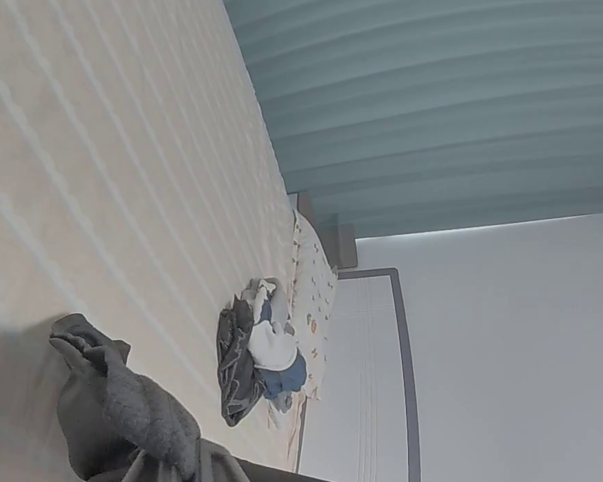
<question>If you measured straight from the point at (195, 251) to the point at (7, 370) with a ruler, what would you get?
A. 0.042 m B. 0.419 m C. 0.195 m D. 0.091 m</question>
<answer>B</answer>
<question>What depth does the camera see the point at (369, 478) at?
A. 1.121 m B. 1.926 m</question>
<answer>A</answer>
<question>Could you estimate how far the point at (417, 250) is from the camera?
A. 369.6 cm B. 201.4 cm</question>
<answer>B</answer>
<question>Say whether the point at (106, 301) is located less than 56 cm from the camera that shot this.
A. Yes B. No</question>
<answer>A</answer>
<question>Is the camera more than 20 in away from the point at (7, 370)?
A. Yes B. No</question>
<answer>B</answer>
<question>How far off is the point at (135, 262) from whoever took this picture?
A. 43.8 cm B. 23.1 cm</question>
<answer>A</answer>
